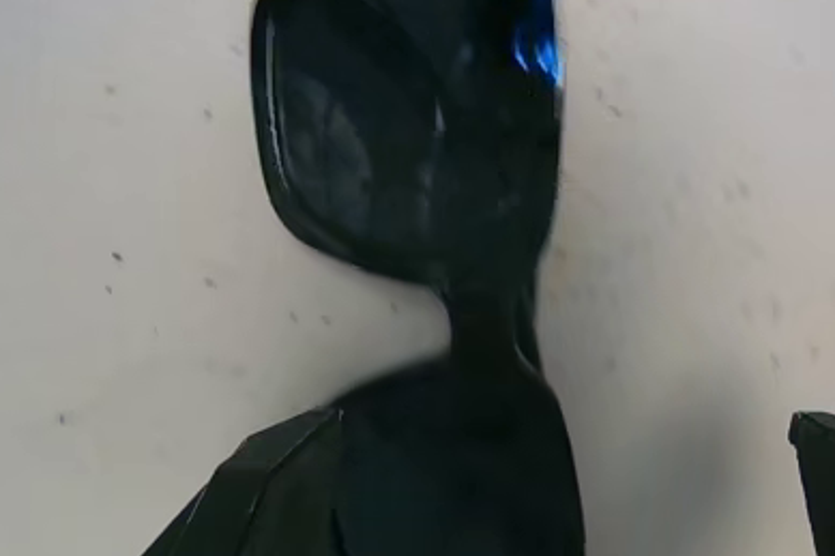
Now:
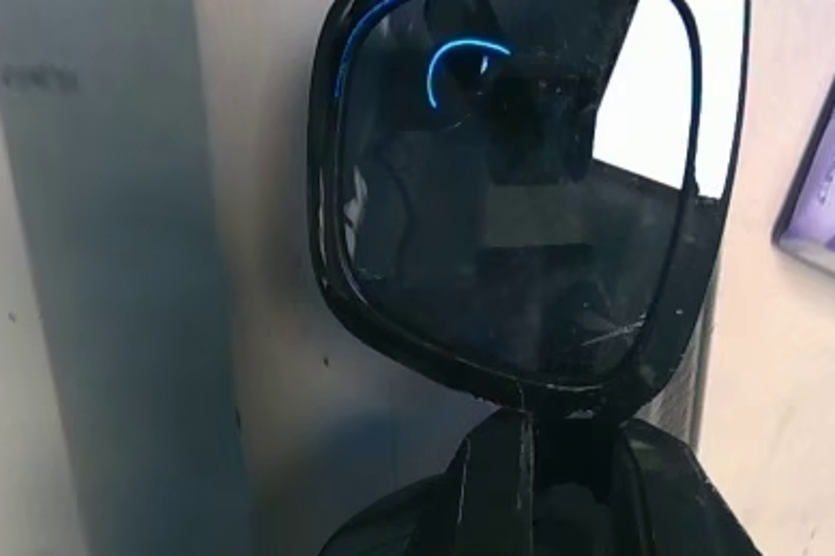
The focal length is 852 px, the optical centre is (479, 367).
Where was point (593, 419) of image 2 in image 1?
moved
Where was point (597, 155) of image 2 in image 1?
out of view
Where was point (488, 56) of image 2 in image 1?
out of view
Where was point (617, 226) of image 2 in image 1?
out of view
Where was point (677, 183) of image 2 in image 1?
out of view
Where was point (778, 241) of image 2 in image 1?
out of view
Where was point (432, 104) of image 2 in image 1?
out of view
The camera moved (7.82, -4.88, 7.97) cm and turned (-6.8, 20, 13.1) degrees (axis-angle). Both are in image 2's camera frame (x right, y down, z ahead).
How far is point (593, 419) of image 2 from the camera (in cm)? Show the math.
Match in image 1: it moved, so can't triangulate
Depth ≈ 11.6 cm
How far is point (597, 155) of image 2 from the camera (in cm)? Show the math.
Match in image 1: out of view, so can't triangulate
Depth ≈ 10.5 cm
